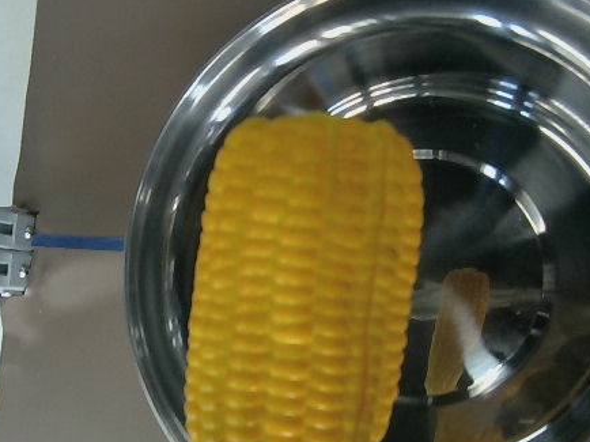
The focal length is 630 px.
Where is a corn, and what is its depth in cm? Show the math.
Position in the image: (314, 348)
Opposite edges: (188, 348), (399, 376)
Apparent size = sqrt((399 - 188)^2 + (376 - 348)^2) = 213 px
Real size ≈ 4.6 cm
Depth = focal length * real size / apparent size = 630 * 4.6 / 213 = 13.6 cm
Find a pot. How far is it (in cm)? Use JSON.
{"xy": [549, 131], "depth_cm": 28.4}
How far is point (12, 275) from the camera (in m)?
0.489
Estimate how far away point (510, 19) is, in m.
0.242
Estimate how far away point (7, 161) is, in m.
0.590
